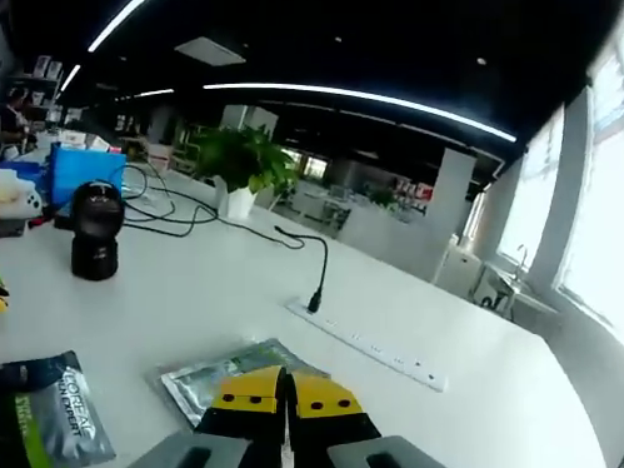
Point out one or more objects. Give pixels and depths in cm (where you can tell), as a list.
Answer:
- plant (244, 159): 76.2 cm
- white power strip (369, 347): 38.1 cm
- green sachet (30, 409)
- silver sachet (209, 382): 21.1 cm
- blue box (81, 172): 46.4 cm
- black dome-shaped scanner (96, 228): 27.4 cm

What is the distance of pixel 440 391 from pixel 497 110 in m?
3.703

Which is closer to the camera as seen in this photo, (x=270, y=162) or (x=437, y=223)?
(x=270, y=162)

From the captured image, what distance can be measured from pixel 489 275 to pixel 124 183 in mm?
2611

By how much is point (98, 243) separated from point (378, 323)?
488mm

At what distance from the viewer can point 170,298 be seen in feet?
1.083

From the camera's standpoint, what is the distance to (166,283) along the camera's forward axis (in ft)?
1.190

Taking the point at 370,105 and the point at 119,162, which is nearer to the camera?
the point at 119,162

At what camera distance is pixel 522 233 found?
2.391 meters

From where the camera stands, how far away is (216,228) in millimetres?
712

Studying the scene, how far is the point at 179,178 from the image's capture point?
132.2 cm

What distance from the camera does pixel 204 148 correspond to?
73.2 cm

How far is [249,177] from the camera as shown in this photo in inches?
30.59

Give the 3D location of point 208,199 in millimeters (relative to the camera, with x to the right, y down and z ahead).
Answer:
(-424, -144, 1024)

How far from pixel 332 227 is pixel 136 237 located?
13.405 ft

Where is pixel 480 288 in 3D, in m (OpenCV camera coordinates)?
(1.622, 0.501, 2.127)

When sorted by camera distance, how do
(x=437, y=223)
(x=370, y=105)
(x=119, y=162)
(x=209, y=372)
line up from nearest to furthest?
(x=209, y=372) < (x=119, y=162) < (x=370, y=105) < (x=437, y=223)

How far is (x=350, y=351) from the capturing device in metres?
0.357
